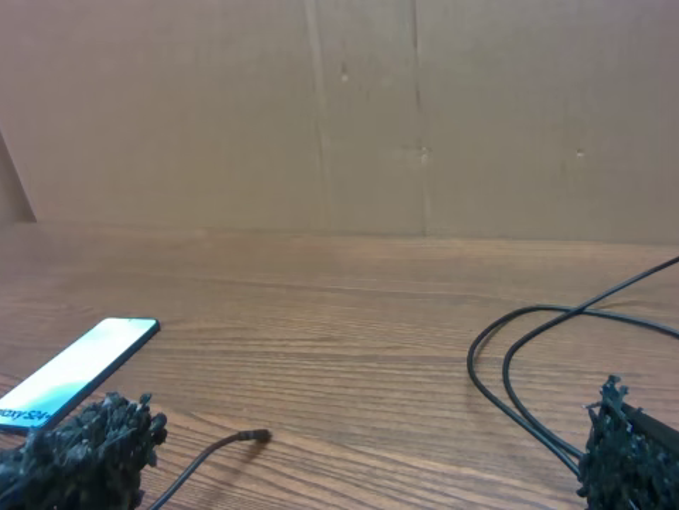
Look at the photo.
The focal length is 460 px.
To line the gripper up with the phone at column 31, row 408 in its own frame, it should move 11.6 inches left and 8.4 inches down.
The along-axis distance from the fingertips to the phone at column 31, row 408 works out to 8.9 inches.
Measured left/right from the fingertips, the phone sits 11.6 inches left.
